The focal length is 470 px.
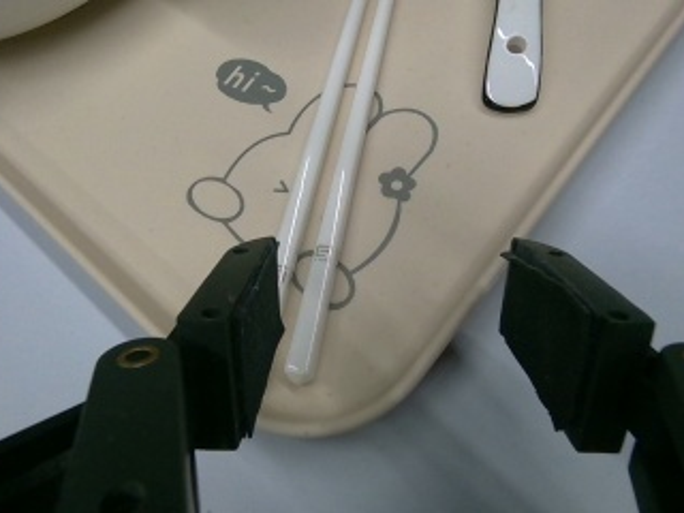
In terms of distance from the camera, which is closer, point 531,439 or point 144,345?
point 144,345

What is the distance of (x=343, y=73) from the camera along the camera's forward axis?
16.3 cm

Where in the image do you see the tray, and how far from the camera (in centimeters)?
(114, 193), 16.0 centimeters

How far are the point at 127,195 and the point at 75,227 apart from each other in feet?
0.064

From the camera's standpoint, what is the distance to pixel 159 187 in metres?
0.158

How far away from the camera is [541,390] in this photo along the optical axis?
0.261 ft

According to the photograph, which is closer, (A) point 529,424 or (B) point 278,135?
(A) point 529,424

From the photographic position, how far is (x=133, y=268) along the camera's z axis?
146 mm

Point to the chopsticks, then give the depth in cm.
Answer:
[328,225], 13.9 cm

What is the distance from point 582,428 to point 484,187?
8.3 cm

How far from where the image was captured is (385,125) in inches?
6.04

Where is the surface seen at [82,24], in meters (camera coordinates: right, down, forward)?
(-0.112, -0.100, 0.202)

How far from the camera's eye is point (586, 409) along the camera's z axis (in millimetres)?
68

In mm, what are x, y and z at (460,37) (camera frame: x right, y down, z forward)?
(43, -78, 165)

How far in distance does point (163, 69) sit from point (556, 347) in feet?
0.573

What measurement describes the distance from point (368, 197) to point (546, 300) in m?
0.074

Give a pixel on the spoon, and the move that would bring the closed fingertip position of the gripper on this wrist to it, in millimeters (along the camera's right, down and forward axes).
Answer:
[514,54], offset (44, -74, 35)

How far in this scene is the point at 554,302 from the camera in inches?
2.97

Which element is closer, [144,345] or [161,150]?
[144,345]

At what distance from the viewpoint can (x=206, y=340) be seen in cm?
7.2
